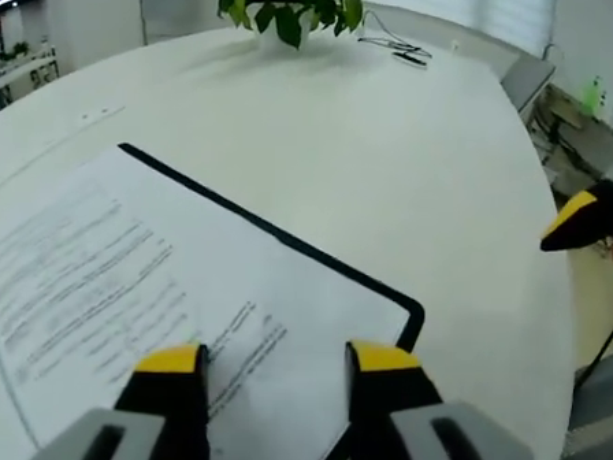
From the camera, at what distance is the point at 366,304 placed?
0.14 m

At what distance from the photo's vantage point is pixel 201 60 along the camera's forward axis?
52.6 cm

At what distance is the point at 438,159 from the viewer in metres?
0.28

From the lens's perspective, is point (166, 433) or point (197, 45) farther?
point (197, 45)

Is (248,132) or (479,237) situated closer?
(479,237)

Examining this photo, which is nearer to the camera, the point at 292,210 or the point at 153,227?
the point at 153,227

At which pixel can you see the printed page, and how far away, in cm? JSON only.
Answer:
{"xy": [93, 281], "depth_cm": 13.4}

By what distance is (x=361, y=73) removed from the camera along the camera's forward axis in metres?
0.50

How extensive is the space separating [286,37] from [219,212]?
510mm

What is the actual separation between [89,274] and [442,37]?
90.32 inches

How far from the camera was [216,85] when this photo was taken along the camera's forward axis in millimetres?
393

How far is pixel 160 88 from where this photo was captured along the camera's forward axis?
1.283 feet

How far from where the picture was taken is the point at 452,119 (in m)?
0.37

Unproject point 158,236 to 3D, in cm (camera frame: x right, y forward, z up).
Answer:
(-9.3, 16.4, -0.5)

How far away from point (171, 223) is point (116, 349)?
0.294 feet

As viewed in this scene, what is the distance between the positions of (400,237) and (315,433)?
13.7 centimetres

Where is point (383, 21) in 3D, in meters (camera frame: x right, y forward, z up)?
(0.624, 1.679, 1.524)

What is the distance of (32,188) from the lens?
19.7 cm
